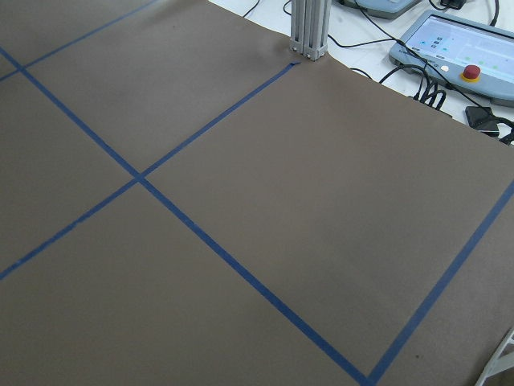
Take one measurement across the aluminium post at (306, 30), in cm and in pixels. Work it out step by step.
True size ≈ 6.9 cm
Edges: (290, 30), (328, 30)
Size in the image = 328 − 290 = 38 px
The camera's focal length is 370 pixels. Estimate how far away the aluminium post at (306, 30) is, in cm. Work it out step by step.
Depth = focal length × true size / size in the image = 370 × 6.9 / 38 = 67.2 cm
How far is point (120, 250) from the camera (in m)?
0.473
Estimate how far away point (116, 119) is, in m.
0.616
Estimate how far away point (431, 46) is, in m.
0.811
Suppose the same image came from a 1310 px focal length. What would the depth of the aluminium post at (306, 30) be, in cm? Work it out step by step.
Depth = focal length × true size / size in the image = 1310 × 6.9 / 38 = 237.9 cm
